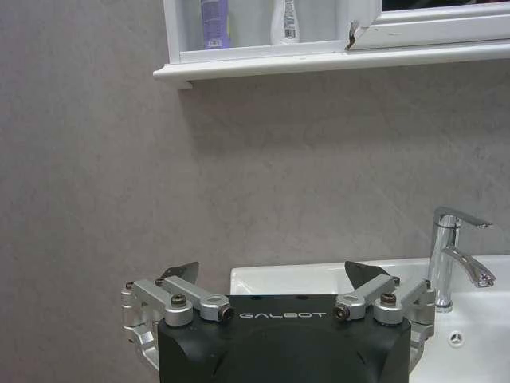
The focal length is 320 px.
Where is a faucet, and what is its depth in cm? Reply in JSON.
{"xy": [449, 219], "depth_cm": 53.6}
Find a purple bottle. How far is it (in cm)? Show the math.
Pixel: (220, 29)
Edge pixels: (203, 25), (228, 23)
Apparent size = √((228 - 203)² + (25 - 23)²) = 25 px
Actual size ≈ 4.0 cm
Distance = focal length × actual size / apparent size = 320 × 4.0 / 25 = 51.2 cm
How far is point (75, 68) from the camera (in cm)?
59.7
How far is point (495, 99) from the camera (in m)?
0.583
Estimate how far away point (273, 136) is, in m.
0.609
